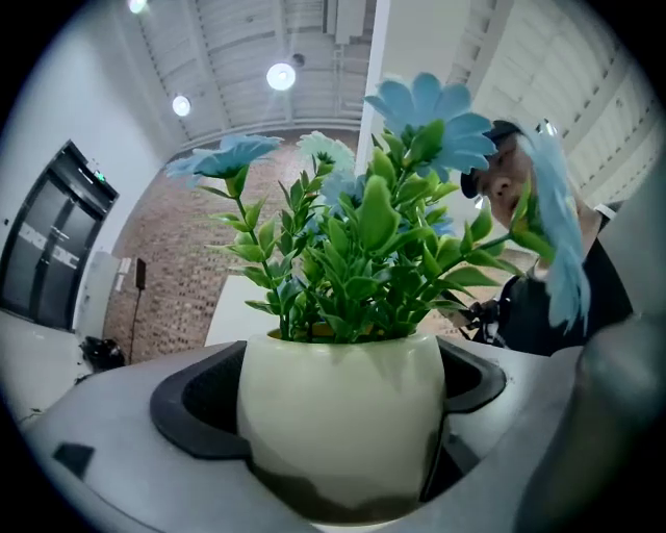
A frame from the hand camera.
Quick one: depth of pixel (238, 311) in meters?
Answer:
1.40
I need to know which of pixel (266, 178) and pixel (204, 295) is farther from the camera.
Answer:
pixel (266, 178)
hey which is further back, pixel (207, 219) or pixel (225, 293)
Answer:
pixel (207, 219)
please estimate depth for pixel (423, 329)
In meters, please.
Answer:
1.48
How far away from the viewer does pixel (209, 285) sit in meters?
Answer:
1.56
